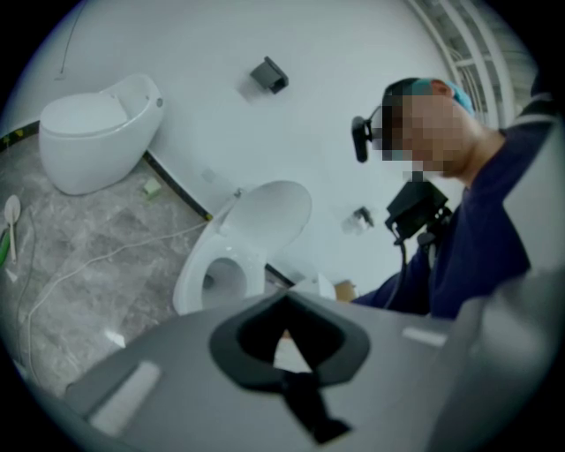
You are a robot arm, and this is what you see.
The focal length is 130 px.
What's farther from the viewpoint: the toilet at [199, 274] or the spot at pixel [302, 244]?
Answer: The spot at pixel [302, 244]
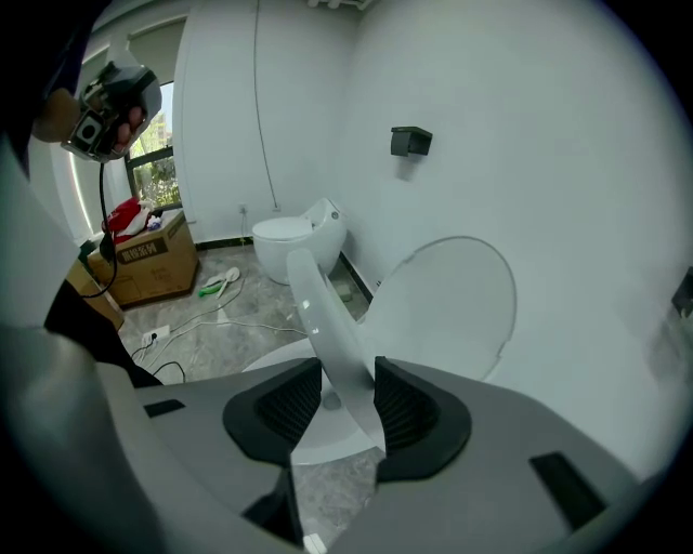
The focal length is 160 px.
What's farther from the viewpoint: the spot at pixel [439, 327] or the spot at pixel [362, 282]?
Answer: The spot at pixel [362, 282]
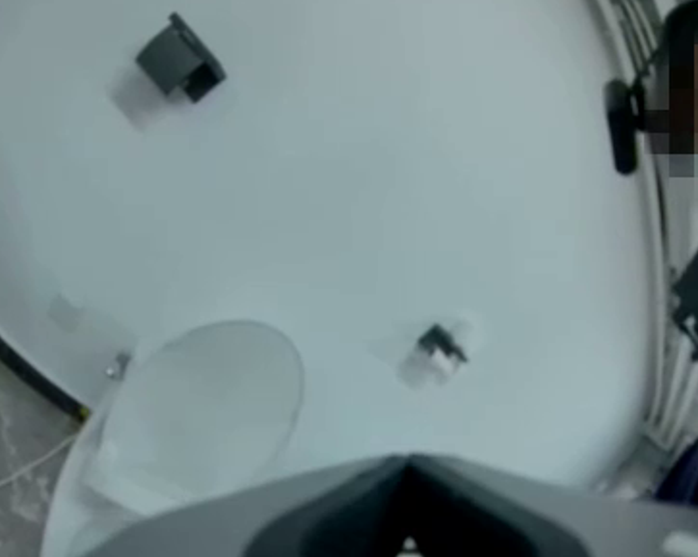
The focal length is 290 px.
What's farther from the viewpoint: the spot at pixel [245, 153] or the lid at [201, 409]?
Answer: The spot at pixel [245, 153]
